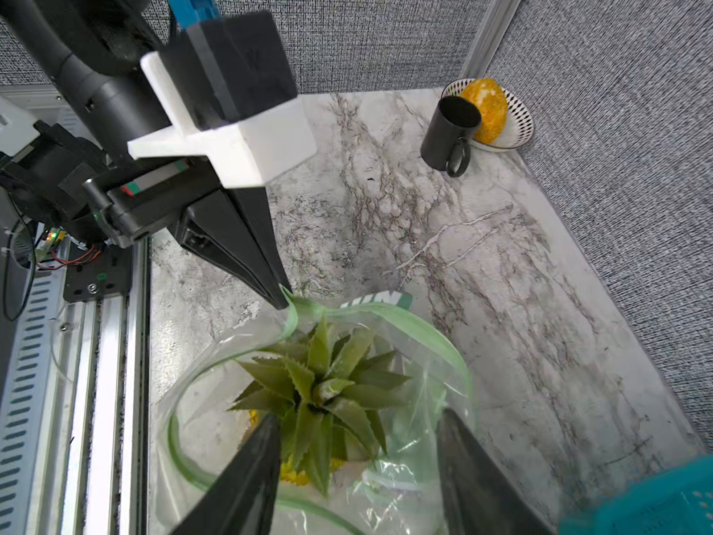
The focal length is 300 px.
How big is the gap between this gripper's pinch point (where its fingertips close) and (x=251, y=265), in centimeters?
11.7

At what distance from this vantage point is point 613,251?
1.745 ft

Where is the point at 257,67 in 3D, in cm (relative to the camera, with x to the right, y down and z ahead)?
(-3.2, -6.1, 9.7)

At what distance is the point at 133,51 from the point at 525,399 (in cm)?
52.3

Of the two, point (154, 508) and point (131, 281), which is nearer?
point (154, 508)

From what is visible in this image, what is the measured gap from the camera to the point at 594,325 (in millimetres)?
488

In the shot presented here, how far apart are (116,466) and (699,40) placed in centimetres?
87.6

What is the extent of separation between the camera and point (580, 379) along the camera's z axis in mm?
446

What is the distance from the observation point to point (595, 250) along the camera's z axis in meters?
0.56

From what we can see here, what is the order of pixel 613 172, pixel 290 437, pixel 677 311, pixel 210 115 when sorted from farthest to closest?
1. pixel 613 172
2. pixel 677 311
3. pixel 290 437
4. pixel 210 115

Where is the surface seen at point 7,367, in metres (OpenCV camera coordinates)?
(-0.399, 0.107, 0.352)

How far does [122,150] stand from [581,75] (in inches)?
28.27

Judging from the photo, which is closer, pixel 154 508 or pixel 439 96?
pixel 154 508

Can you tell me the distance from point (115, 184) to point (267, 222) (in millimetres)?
74

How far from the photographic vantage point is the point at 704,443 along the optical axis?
42.8cm

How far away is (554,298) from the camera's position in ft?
1.64

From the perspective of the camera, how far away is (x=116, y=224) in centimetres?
14.6

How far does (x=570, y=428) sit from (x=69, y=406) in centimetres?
62.5

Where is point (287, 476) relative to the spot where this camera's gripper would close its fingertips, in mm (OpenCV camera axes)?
(-40, 57, 69)

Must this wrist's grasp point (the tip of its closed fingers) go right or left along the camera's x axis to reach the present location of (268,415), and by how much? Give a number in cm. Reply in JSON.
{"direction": "left", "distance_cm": 2.7}

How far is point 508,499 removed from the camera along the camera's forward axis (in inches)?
2.59

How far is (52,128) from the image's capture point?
0.32 metres

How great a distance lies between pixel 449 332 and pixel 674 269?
14.46 inches

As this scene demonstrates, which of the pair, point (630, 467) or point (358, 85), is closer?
point (630, 467)

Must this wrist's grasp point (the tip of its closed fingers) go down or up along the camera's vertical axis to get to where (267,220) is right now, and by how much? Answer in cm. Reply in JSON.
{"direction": "up", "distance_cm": 7.5}

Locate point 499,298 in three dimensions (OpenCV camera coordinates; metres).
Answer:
(0.235, 0.046, 0.486)

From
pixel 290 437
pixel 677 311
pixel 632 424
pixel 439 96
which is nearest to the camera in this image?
pixel 290 437
